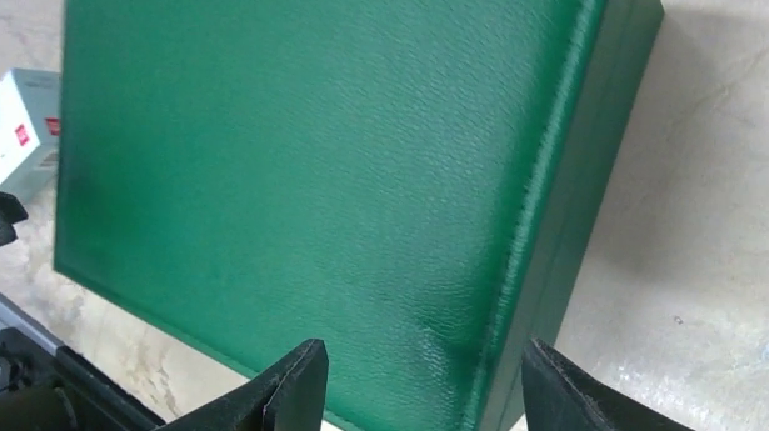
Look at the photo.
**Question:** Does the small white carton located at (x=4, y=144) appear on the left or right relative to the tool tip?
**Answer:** Left

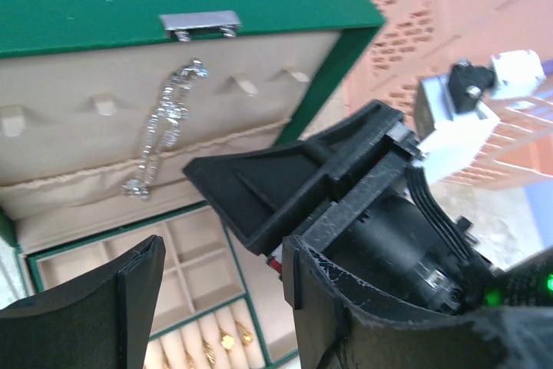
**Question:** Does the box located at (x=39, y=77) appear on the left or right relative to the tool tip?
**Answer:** Left

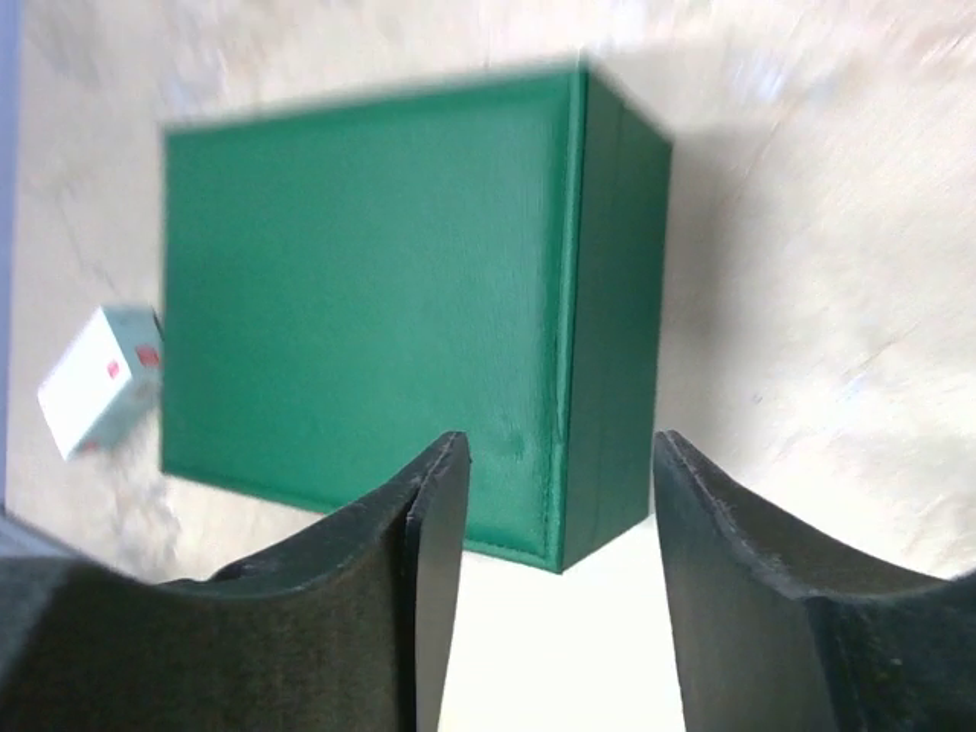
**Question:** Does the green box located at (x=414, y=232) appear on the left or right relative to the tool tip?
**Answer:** Left

